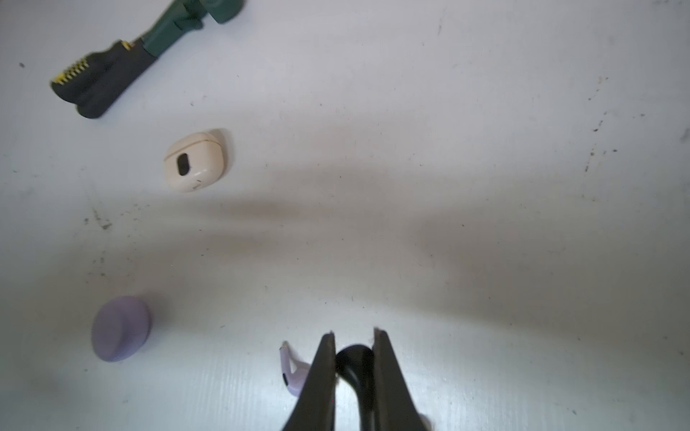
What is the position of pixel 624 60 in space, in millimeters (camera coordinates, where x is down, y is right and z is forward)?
(-95, 186, 165)

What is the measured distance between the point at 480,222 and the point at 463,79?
0.11 meters

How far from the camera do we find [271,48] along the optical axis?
23.9cm

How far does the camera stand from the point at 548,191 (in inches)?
6.40

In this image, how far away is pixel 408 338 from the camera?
0.17 meters

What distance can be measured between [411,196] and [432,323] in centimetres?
8.4

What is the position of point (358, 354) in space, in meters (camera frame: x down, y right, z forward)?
(0.054, 0.002, 0.095)

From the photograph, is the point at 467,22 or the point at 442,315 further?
the point at 467,22

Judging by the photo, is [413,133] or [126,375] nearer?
[413,133]

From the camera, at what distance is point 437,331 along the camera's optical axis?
164mm

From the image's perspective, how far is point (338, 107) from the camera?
0.690 ft

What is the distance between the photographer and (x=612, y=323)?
0.14 metres

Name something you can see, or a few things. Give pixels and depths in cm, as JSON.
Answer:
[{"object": "black earbud", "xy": [353, 363], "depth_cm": 9.2}, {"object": "lilac earbud", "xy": [291, 373], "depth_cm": 17.2}, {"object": "desk", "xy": [485, 186], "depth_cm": 17.2}]

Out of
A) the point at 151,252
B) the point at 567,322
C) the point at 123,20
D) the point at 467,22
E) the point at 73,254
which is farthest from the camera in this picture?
the point at 123,20

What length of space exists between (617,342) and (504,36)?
20.7 centimetres

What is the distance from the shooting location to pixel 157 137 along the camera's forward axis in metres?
0.25

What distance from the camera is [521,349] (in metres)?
0.15

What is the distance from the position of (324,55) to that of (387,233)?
16.5 centimetres
